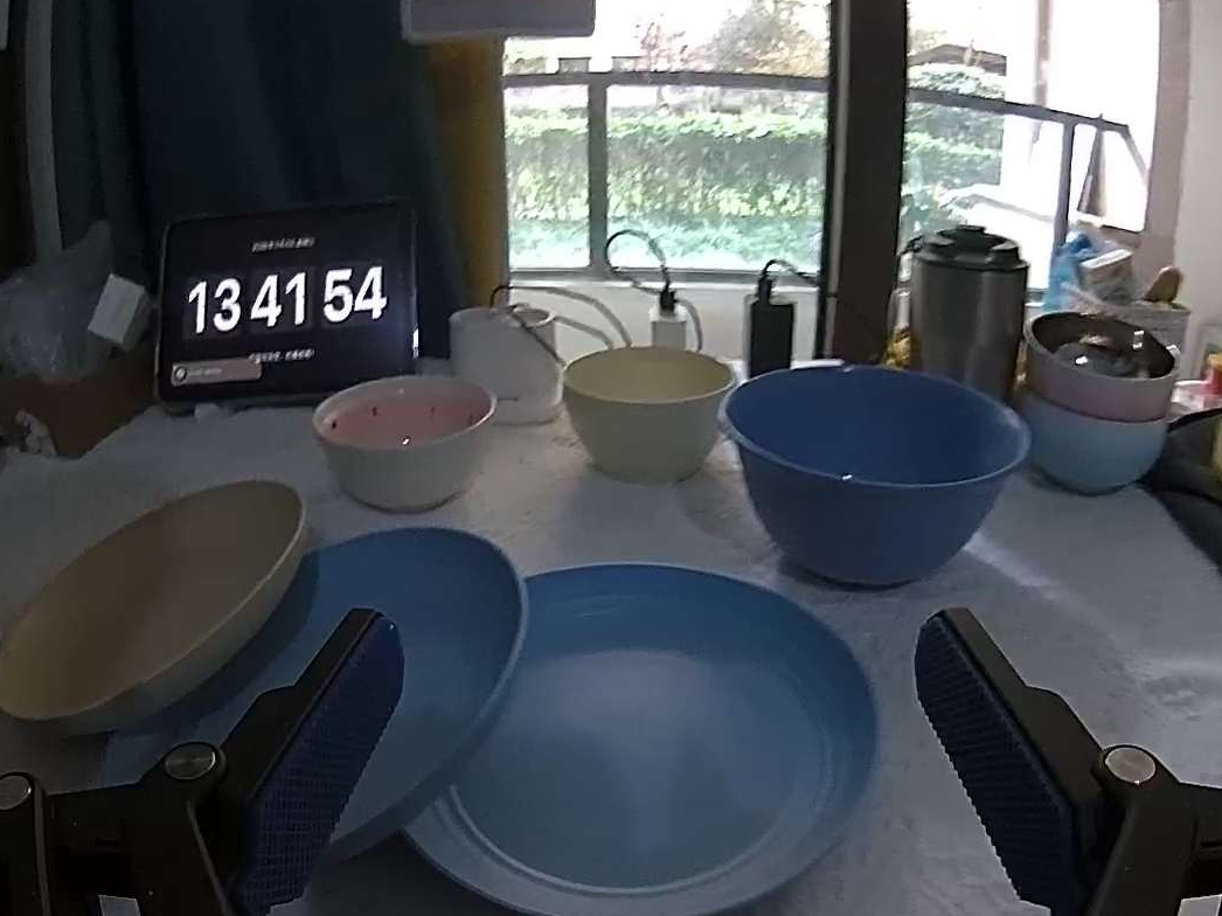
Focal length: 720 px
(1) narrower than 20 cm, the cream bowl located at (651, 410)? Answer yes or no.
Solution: Yes
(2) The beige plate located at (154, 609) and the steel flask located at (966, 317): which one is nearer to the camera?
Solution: beige plate
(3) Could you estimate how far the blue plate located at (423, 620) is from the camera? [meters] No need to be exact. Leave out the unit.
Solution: 0.28
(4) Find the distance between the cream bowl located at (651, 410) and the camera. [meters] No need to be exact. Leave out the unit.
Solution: 0.44
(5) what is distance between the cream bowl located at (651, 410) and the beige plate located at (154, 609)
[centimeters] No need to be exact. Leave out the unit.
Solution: 32
